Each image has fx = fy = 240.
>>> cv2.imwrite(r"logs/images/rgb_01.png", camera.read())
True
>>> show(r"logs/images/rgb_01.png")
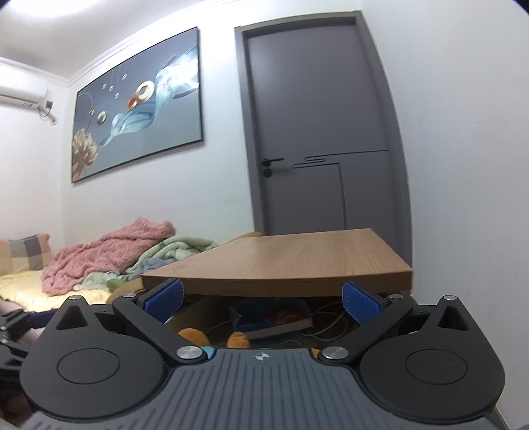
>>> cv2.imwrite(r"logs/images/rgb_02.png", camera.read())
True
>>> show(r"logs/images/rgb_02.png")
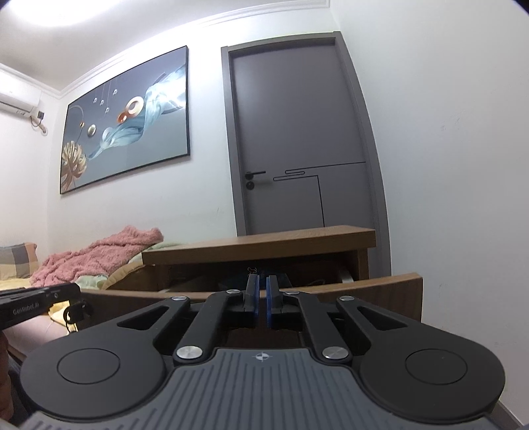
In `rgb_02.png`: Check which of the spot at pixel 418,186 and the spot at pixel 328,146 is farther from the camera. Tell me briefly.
I think the spot at pixel 328,146.

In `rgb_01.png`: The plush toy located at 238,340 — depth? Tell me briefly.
0.31m from the camera.

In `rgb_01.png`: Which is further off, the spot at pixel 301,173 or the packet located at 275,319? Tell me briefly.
The spot at pixel 301,173 is further away.

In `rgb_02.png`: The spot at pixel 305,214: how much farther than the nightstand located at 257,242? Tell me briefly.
It's 1.16m deeper.

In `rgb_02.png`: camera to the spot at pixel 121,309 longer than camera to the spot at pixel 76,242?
No.

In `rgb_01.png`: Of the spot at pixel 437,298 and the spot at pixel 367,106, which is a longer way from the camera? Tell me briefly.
The spot at pixel 367,106 is the farther one.

